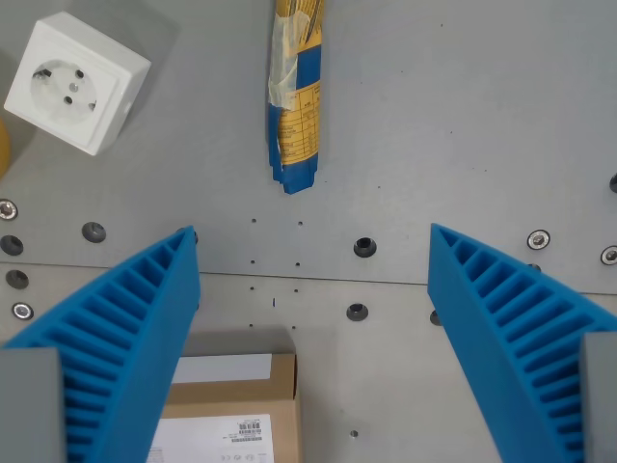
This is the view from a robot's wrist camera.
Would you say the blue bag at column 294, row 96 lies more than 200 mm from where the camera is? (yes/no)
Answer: Yes.
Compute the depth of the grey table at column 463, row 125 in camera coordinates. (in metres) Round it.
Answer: Close to 0.42 m.
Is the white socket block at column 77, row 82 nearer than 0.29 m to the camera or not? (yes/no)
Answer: No.
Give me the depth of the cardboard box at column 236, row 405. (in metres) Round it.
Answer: Around 0.44 m.
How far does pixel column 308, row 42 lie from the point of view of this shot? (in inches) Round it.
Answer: Looks like 15 in.
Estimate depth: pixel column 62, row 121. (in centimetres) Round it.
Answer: I'd say 37 cm.
